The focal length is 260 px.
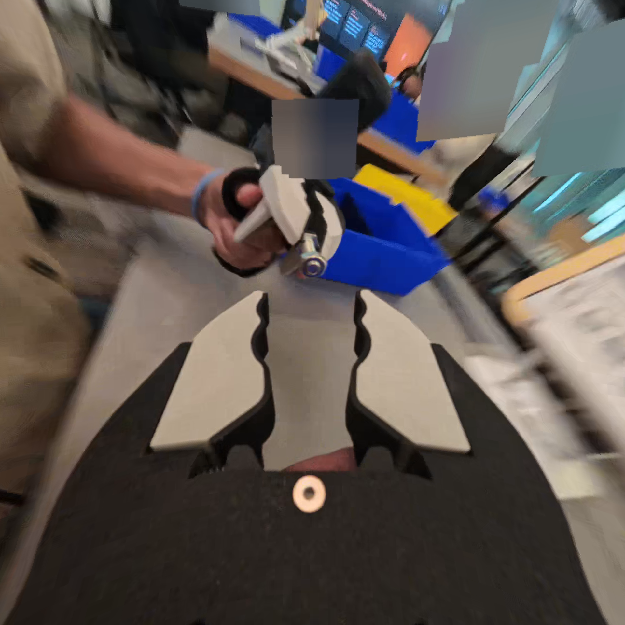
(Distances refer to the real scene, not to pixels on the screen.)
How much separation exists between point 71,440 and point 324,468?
19.3cm

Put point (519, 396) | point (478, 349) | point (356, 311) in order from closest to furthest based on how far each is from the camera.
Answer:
point (356, 311)
point (519, 396)
point (478, 349)

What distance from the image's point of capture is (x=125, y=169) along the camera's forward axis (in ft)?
0.943

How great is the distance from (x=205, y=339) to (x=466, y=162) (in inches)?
56.11

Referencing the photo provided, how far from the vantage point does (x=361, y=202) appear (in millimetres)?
560

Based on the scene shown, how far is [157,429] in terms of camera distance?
0.064 m

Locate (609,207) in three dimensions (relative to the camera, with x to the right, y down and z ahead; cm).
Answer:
(456.5, -160.9, 403.0)

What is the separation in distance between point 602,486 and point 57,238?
176.9 centimetres

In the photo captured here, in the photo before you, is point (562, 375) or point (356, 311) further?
point (562, 375)

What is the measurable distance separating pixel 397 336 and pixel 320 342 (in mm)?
255

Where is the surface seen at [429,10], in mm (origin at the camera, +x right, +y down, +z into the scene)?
(1274, -3292, 2856)

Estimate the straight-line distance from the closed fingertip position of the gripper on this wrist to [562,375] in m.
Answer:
0.393

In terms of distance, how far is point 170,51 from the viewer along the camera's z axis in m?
1.552

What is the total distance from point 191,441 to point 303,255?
101mm

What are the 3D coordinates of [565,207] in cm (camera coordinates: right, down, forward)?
(412.3, -171.8, 427.7)

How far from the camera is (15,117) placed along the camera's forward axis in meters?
0.245

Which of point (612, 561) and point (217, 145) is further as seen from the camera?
point (217, 145)

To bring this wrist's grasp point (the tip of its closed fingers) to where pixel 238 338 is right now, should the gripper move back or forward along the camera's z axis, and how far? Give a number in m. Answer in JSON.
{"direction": "back", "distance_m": 0.050}

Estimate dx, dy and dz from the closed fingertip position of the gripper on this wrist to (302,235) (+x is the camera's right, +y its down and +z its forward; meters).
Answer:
(-0.005, -0.034, 0.005)

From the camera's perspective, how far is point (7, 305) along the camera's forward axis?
22.4 centimetres

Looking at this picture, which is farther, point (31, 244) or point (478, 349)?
point (478, 349)

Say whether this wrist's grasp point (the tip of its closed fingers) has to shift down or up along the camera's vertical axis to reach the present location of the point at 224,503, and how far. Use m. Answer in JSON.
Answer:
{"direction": "down", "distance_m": 0.044}

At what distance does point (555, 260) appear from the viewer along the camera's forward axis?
7.056 ft

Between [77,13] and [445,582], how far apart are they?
5.159 metres

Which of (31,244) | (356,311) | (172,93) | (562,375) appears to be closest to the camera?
(356,311)

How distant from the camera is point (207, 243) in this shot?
369 millimetres

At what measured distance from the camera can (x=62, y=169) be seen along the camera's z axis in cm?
28.7
